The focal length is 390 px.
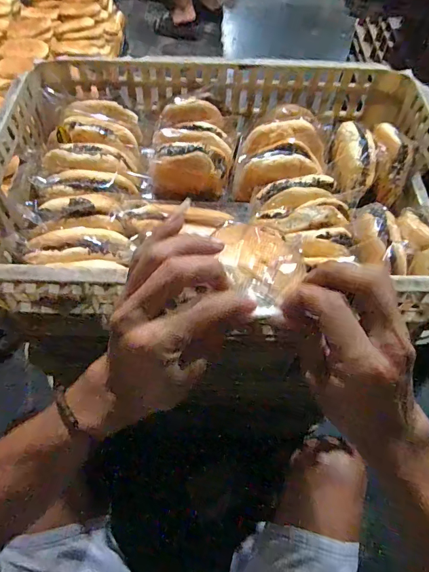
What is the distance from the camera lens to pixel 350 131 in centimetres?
61.1

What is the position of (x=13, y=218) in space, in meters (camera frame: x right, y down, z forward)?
(-0.285, -0.095, 0.545)

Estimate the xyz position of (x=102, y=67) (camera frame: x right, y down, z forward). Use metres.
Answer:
(-0.181, -0.351, 0.629)

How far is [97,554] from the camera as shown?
475 millimetres

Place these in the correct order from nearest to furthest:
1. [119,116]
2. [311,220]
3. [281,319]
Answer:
[281,319], [311,220], [119,116]

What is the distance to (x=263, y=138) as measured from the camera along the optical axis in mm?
618

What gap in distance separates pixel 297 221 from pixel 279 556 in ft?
1.368

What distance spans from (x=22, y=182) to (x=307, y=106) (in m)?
0.471

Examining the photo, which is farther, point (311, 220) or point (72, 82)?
point (72, 82)

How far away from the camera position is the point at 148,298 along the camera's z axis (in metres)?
0.238

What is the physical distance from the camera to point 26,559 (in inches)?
16.92

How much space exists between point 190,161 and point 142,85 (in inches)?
7.10

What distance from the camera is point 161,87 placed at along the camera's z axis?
64.4 centimetres

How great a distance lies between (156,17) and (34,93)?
6.010 ft

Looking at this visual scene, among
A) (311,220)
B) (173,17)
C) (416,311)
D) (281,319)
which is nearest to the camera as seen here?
(281,319)

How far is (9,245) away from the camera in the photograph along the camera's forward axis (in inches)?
20.51

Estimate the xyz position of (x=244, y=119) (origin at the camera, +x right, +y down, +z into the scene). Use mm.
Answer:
(51, -285, 676)

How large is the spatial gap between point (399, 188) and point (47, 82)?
0.564 m

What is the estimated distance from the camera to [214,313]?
0.247m

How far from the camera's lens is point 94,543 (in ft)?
1.580

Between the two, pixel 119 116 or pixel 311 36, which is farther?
pixel 311 36

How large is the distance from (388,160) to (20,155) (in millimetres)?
542

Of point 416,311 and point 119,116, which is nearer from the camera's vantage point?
point 416,311
